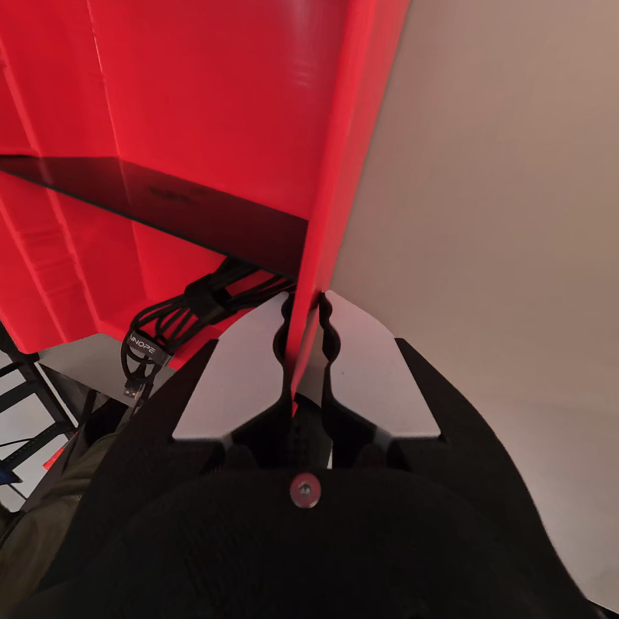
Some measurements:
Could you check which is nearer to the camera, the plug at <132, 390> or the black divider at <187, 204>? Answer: the black divider
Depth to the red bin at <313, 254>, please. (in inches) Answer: 3.5 in
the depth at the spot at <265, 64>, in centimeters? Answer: 13.4 cm
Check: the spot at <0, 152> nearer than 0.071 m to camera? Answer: nope
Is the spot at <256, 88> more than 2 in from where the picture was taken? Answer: yep
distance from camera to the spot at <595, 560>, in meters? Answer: 0.226 m
